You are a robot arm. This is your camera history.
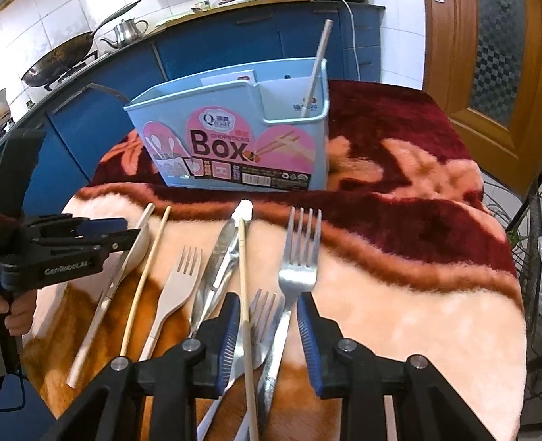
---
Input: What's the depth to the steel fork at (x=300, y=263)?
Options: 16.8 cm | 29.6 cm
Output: 16.8 cm
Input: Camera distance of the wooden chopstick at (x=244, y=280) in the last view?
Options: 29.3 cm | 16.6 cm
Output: 16.6 cm
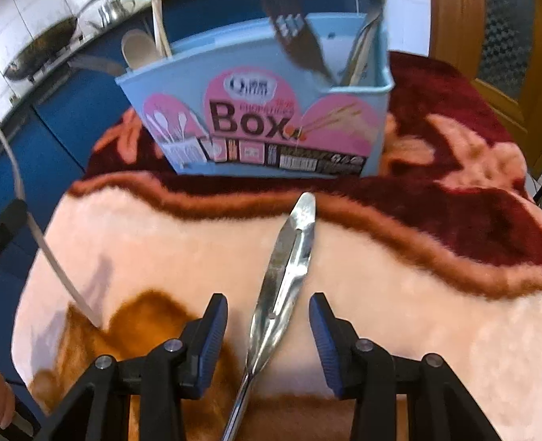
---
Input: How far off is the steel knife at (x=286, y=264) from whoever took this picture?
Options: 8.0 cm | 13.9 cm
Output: 13.9 cm
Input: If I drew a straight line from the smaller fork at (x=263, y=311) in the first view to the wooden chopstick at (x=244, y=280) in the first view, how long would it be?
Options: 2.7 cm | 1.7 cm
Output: 2.7 cm
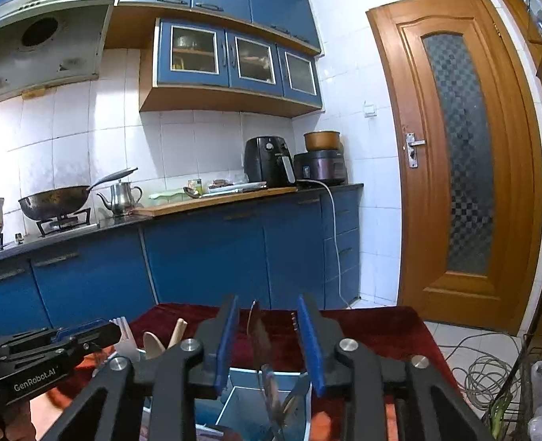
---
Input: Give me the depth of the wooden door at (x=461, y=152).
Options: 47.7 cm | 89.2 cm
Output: 89.2 cm
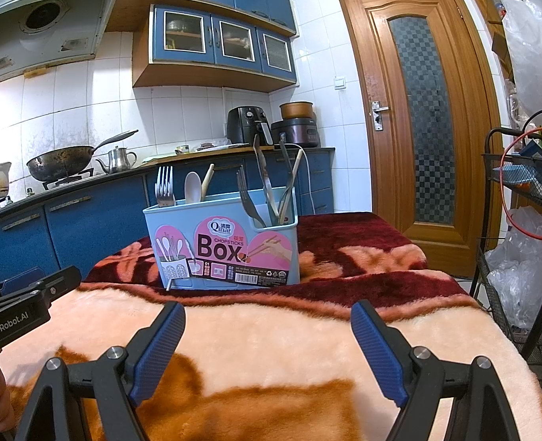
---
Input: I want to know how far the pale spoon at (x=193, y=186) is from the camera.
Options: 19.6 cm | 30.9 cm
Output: 30.9 cm
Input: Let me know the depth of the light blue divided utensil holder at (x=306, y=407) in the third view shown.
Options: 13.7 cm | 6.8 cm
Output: 13.7 cm
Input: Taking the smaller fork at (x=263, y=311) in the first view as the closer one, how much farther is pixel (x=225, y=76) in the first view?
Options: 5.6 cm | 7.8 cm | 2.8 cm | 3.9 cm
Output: 5.6 cm
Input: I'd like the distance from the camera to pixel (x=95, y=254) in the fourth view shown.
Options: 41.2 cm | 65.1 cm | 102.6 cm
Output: 65.1 cm
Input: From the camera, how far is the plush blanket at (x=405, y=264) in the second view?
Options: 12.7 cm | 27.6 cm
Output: 12.7 cm
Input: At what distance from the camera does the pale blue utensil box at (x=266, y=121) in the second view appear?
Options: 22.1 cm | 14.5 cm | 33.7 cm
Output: 14.5 cm
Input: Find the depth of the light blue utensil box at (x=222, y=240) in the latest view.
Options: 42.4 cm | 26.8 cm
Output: 26.8 cm
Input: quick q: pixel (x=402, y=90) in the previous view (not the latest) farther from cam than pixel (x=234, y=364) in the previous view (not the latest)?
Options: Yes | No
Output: Yes
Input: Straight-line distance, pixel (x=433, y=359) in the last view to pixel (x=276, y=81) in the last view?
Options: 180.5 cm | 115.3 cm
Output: 180.5 cm
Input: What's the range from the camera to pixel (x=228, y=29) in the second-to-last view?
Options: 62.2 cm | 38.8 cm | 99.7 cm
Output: 99.7 cm
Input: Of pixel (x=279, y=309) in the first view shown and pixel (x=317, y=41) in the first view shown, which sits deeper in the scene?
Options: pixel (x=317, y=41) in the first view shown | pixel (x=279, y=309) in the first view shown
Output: pixel (x=317, y=41) in the first view shown
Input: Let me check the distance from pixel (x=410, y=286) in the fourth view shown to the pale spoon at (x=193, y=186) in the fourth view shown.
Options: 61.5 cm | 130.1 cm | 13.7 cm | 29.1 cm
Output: 29.1 cm
